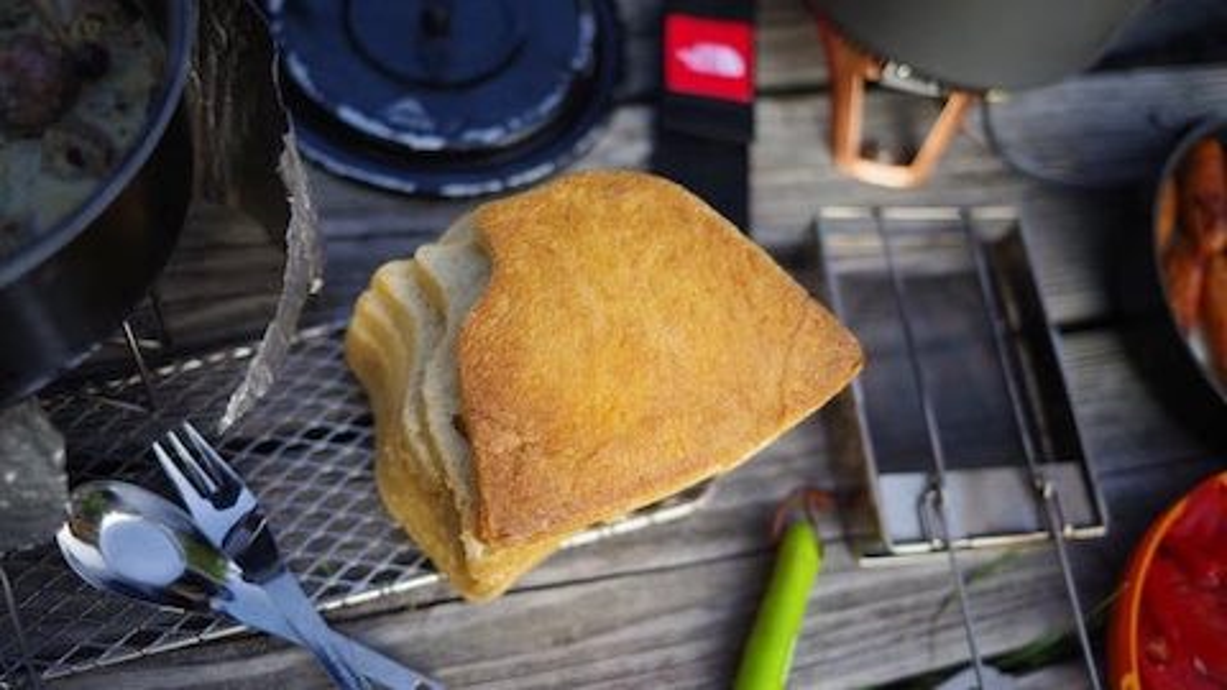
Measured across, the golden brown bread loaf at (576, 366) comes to 175 mm.
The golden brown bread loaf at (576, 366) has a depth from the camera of 819 mm.
